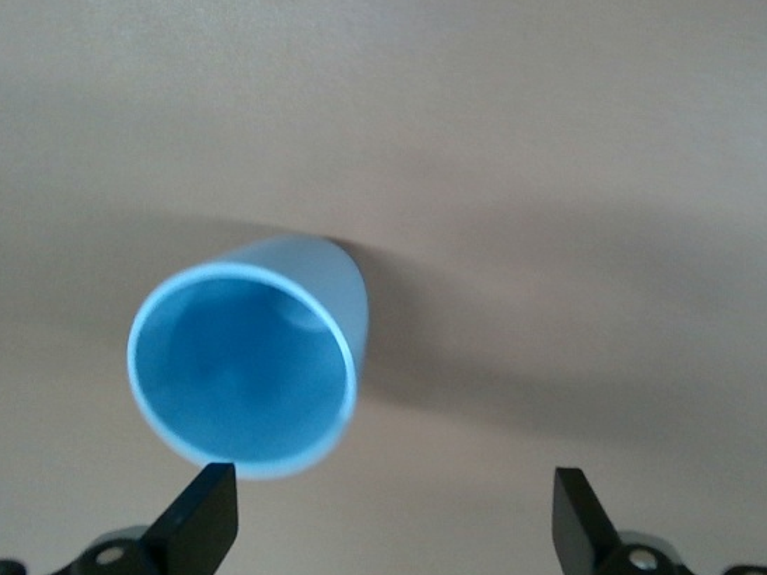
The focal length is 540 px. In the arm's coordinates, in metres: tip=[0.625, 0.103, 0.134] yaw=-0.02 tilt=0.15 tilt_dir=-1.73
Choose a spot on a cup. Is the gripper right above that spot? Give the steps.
Cup: at (250, 356)
Spot straight below the gripper: (417, 329)
Offset right in the image ≈ -0.077 m
Offset up in the image ≈ 0.000 m
Image right, in the arm's axes = (cos(yaw), sin(yaw)) = (cos(-0.02), sin(-0.02)) = (1.000, -0.020)
Image up, in the arm's axes = (-sin(yaw), cos(yaw)) = (0.020, 1.000)
Move = offset right × image right + offset up × image up = -0.077 × (1.000, -0.020) + 0.000 × (0.020, 1.000) = (-0.077, 0.002) m
Goal = tip + move = (0.625, 0.103) + (-0.077, 0.002) = (0.548, 0.105) m
Length of the move = √((-0.077)² + 0.002²) = 0.077 m
Lined up (within 0.02 m)? 0.077 ≥ 0.02, so no
